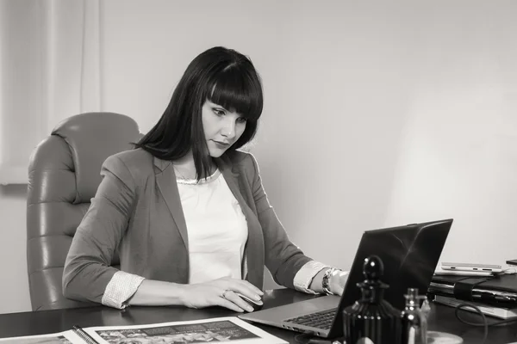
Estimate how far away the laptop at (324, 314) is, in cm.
113.9
